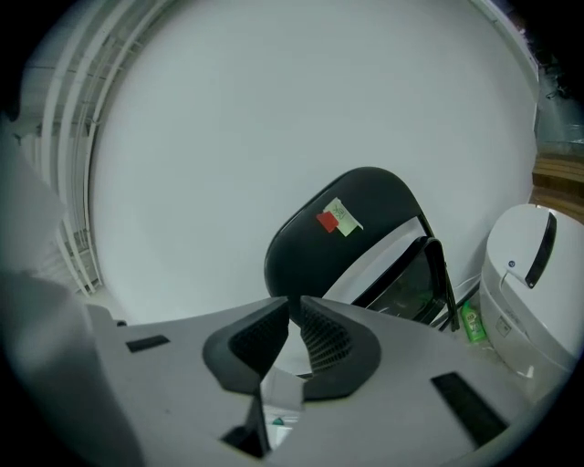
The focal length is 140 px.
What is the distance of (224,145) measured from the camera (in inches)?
14.69

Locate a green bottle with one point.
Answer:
[467,322]

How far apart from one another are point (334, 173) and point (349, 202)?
0.119m

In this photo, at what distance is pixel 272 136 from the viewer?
13.79 inches

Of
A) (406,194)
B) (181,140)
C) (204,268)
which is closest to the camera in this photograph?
(406,194)

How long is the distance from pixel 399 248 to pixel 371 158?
300 millimetres

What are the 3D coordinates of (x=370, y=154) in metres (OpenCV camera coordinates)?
(0.218, -0.210, 0.328)

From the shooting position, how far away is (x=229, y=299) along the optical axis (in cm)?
54.8

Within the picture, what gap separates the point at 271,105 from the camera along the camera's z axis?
0.321m

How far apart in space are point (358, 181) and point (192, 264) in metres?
0.696

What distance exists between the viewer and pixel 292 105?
315 millimetres

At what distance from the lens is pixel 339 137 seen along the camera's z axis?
0.327m

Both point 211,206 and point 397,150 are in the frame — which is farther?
point 211,206

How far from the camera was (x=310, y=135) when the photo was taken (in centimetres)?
33.7

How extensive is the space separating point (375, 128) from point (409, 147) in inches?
4.68

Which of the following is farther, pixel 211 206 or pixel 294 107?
pixel 211 206

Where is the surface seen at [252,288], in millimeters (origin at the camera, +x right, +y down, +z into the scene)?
(-162, 237, 519)

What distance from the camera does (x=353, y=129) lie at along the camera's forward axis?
0.315m
